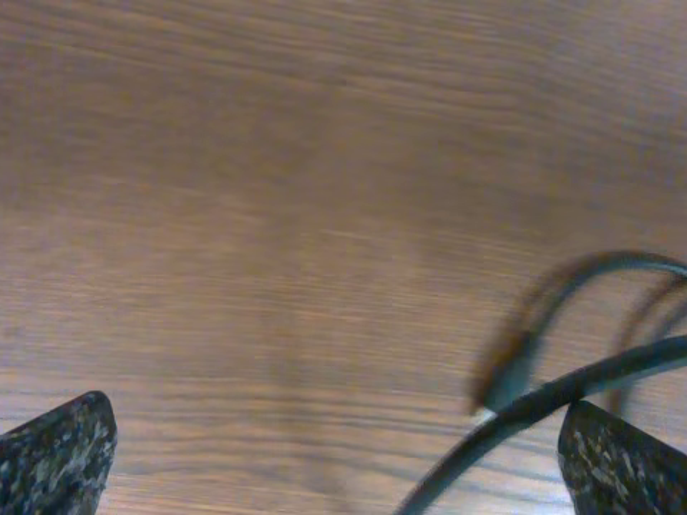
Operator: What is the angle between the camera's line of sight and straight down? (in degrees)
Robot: 9 degrees
